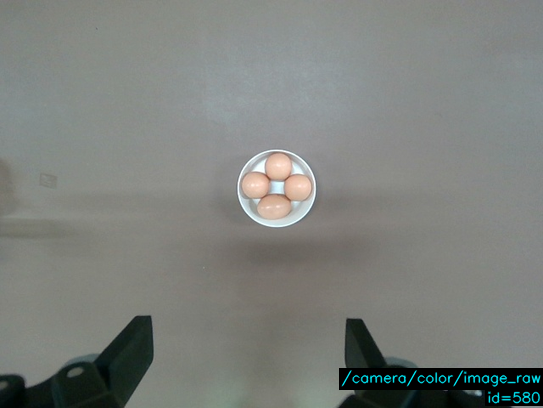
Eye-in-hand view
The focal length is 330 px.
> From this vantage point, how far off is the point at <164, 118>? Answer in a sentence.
The depth of the point at <164, 118> is 53 cm.
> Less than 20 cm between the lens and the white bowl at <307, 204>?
Nope
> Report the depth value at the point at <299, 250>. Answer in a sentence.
The point at <299, 250> is at a depth of 57 cm.
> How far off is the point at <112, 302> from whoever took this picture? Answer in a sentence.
The distance from the camera to the point at <112, 302> is 60 cm.
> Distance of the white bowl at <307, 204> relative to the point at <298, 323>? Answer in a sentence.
The distance from the point at <298, 323> to the white bowl at <307, 204> is 23 cm.
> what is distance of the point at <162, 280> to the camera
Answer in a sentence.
The camera is separated from the point at <162, 280> by 59 cm.
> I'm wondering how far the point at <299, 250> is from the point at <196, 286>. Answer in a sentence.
The distance of the point at <196, 286> from the point at <299, 250> is about 20 cm.
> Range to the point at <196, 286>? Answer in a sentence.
The point at <196, 286> has a depth from the camera of 59 cm.
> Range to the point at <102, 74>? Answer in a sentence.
The camera is separated from the point at <102, 74> by 52 cm.
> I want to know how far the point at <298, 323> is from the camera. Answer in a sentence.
The picture puts the point at <298, 323> at a depth of 60 cm.
